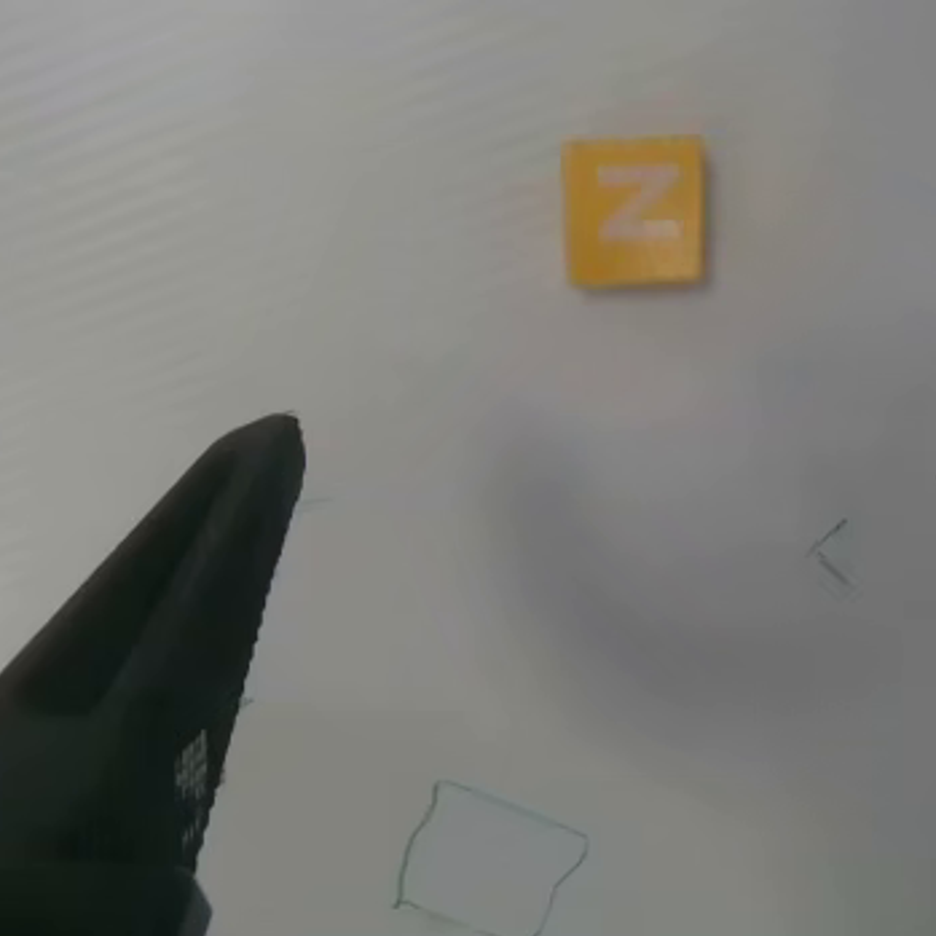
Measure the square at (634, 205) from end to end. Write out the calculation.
Physical size ≈ 2.9 cm
Endpoints: (632, 141), (638, 283)
Size in the image = sqrt((638 - 632)^2 + (283 - 141)^2) = 142 px
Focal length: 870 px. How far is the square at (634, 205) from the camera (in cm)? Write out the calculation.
Depth = focal length * physical size / size in the image = 870 * 2.9 / 142 = 17.8 cm
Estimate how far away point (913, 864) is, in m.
0.267
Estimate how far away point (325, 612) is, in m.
0.231
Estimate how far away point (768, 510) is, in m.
0.226
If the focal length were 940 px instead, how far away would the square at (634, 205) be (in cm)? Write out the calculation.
Depth = focal length * physical size / size in the image = 940 * 2.9 / 142 = 19.2 cm
